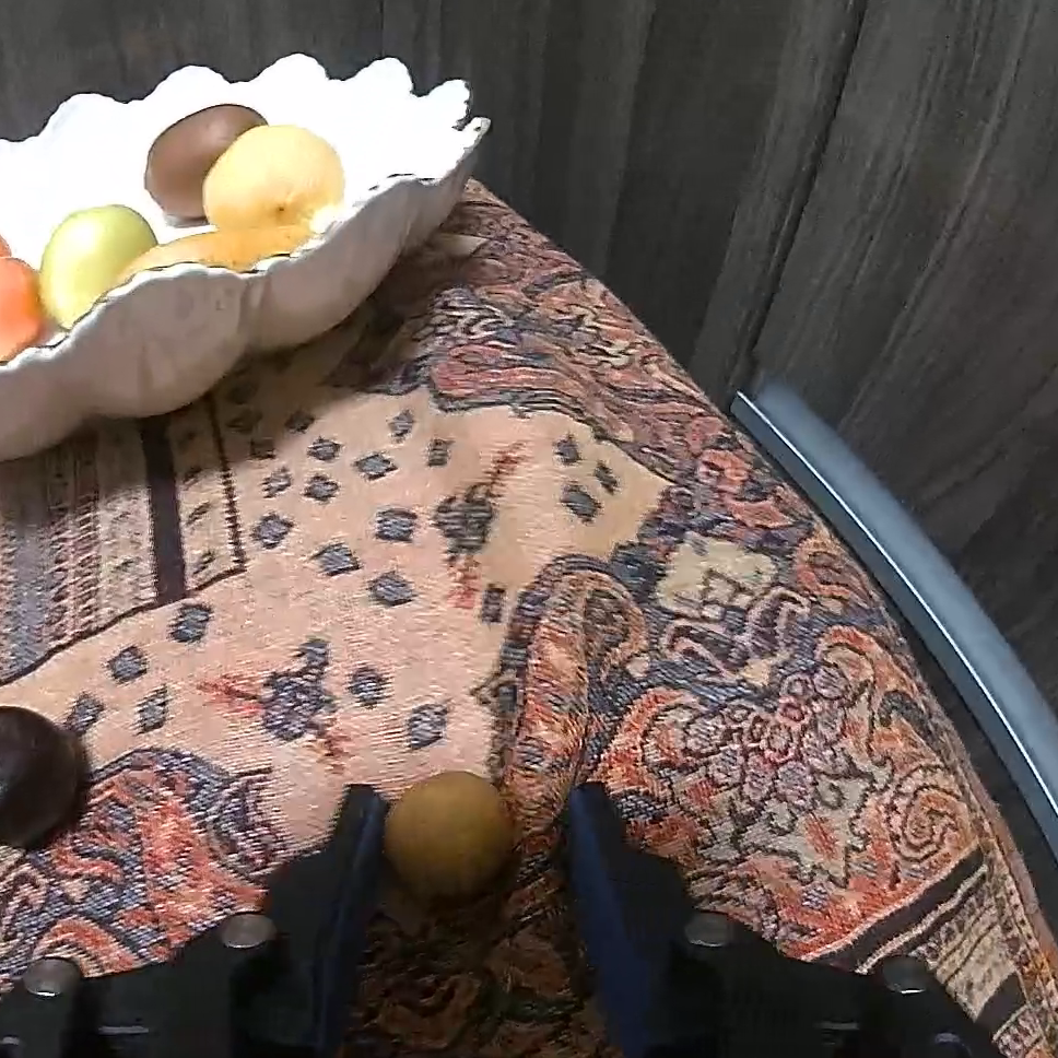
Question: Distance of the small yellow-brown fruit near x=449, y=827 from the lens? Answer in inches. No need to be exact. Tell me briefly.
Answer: Somewhere near 4 inches.

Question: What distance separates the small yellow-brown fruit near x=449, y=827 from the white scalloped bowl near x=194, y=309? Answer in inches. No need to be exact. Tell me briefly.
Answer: 5 inches or so.

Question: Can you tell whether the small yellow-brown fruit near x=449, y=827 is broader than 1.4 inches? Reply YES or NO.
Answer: NO

